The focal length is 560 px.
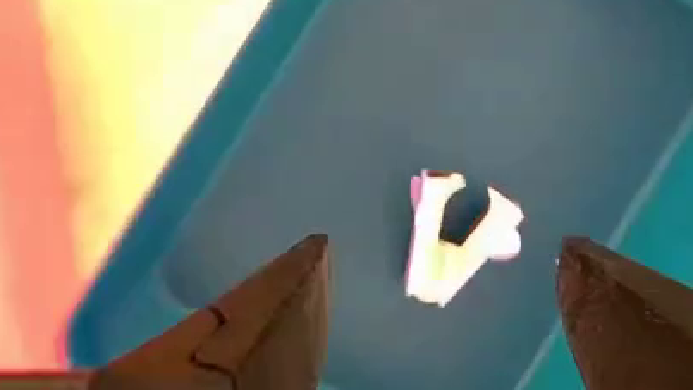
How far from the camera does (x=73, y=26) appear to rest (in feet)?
0.708

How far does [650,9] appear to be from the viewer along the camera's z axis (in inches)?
8.78

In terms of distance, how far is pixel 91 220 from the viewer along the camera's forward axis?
0.228 m

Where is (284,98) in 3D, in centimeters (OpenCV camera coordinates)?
(-2.4, -3.9, 22.2)

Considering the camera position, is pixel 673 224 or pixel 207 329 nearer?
pixel 207 329

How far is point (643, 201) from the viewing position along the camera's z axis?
0.236m

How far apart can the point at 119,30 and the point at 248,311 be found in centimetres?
17.8

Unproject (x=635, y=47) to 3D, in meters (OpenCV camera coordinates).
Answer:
(0.124, -0.063, 0.225)

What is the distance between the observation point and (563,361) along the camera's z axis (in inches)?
9.49

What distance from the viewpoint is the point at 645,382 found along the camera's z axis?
0.242 ft

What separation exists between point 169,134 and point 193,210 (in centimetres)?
3.1

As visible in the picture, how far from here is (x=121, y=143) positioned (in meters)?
0.224

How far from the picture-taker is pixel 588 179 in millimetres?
233

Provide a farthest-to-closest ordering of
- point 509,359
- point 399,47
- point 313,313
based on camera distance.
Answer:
point 509,359, point 399,47, point 313,313

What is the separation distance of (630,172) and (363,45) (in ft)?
0.420

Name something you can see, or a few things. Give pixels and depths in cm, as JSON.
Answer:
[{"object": "stapler remover", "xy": [439, 263], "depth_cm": 22.8}]

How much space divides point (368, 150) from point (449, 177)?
1.37 inches

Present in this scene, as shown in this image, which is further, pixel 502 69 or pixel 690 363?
pixel 502 69
